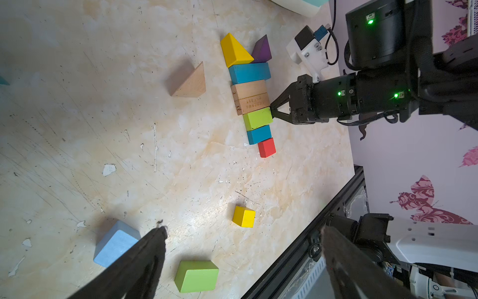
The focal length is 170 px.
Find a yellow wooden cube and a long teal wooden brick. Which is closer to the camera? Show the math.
Yellow wooden cube: at (244, 215), depth ≈ 26.8 cm
Long teal wooden brick: at (253, 72), depth ≈ 30.5 cm
Compare the depths: 26.8 < 30.5
Closer: yellow wooden cube
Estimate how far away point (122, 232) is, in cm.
16.7
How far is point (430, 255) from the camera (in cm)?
27.7
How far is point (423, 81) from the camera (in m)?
0.178
